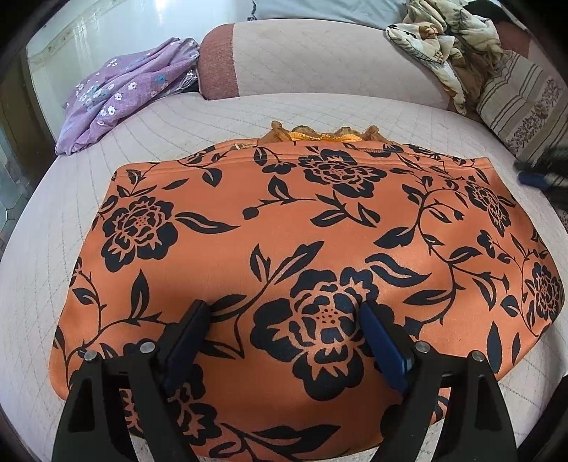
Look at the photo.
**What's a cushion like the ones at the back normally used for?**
Leaning or resting on comfortably.

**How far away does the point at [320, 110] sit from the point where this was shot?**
about 33.1 centimeters

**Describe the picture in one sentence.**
Two dark gripper fingers reach over an orange cloth item with a black flower pattern, laid on a pale quilted surface with other fabrics and cushions around the back.

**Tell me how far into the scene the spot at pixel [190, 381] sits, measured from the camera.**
about 8.9 centimeters

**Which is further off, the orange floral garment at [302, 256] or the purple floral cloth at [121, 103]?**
the purple floral cloth

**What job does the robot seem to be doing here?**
It looks like it's handling or folding a piece of fabric.

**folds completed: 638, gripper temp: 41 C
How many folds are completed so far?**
638 folds

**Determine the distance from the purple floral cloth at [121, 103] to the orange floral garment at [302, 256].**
about 56.6 centimeters

